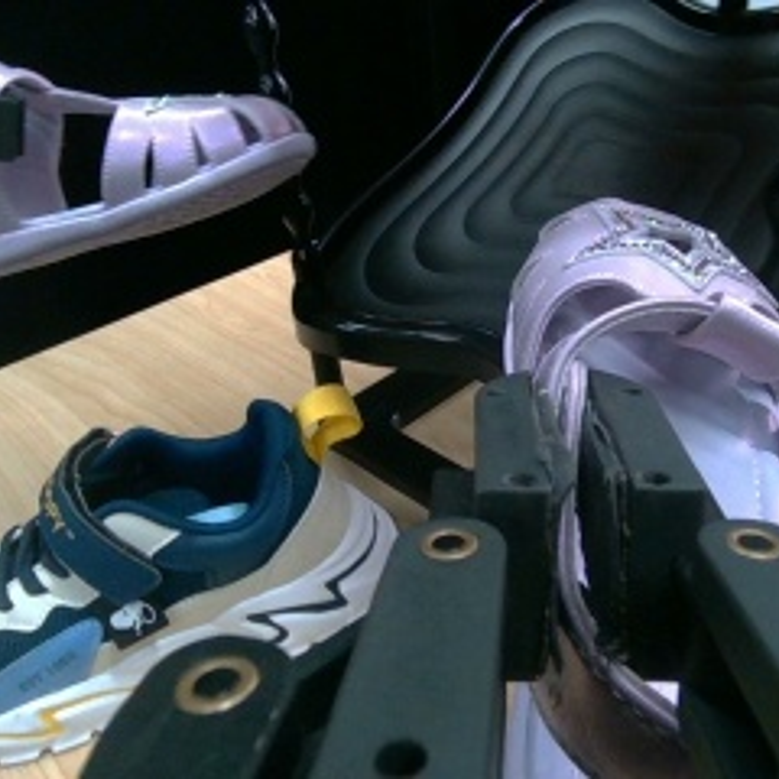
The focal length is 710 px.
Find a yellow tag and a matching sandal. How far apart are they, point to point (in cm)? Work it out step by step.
Yellow tag: at (326, 410), depth ≈ 29.1 cm
Matching sandal: at (199, 154), depth ≈ 28.4 cm
Offset across the image ≈ 11.5 cm
Depth offset = 29.1 - 28.4 = 0.7 cm
Straight-line distance = √(offset across the image² + depth offset²) = √(11.5² + 0.7²) = 11.5 cm
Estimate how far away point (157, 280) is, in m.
1.118
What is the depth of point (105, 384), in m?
0.498
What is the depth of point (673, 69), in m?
0.382
